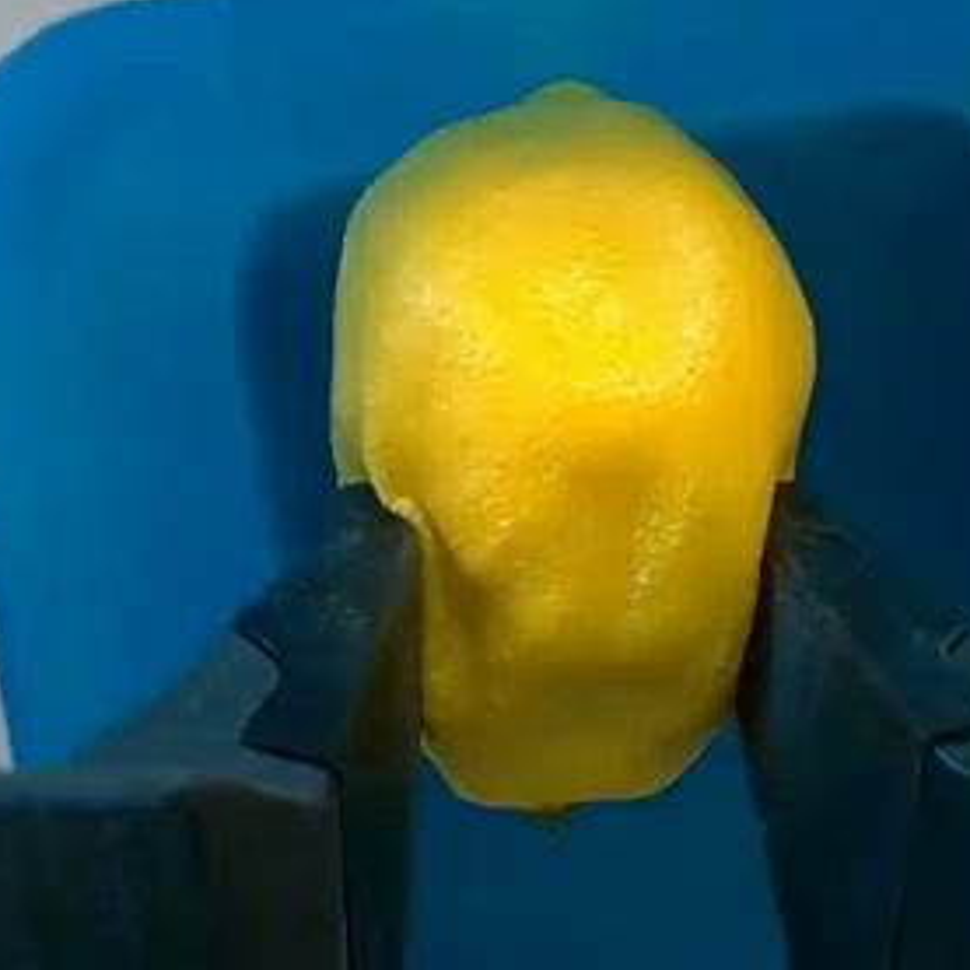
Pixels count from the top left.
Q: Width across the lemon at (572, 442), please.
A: About 4.0 cm across.
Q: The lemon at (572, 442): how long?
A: I'd guess 6.6 cm.
